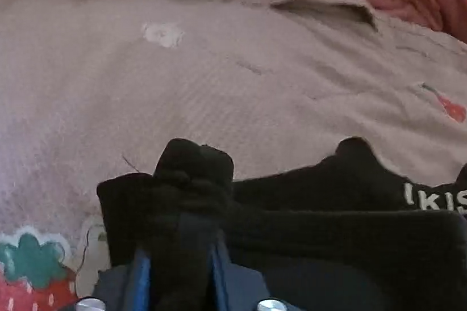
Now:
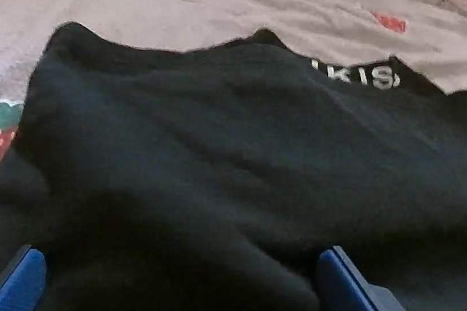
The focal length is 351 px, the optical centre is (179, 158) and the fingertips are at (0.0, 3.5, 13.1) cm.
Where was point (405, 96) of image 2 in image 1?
out of view
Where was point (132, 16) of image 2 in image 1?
[193, 88]
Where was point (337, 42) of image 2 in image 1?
[412, 139]
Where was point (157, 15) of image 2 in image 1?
[224, 91]
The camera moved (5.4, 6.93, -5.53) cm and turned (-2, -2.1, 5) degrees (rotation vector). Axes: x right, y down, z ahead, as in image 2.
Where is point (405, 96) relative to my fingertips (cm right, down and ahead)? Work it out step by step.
Same point in image 1: out of view, so can't triangulate
Depth ≈ 19.1 cm
Right of the camera ≈ 14.7 cm
Down from the camera ≈ -4.1 cm
From the fingertips = (right, down, depth) - fingertips = (14.7, -4.1, 19.1) - (0.0, 3.5, 13.1) = (14.7, -7.6, 6.0) cm
Between the fingers? no
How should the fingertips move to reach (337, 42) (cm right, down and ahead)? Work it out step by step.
Same point in image 1: (412, 139)
Lens distortion: too large to triangulate
Depth ≈ 29.3 cm
Right of the camera ≈ 14.9 cm
Down from the camera ≈ -11.0 cm
From the fingertips = (right, down, depth) - fingertips = (14.9, -11.0, 29.3) - (0.0, 3.5, 13.1) = (14.9, -14.5, 16.2) cm
Between the fingers? no
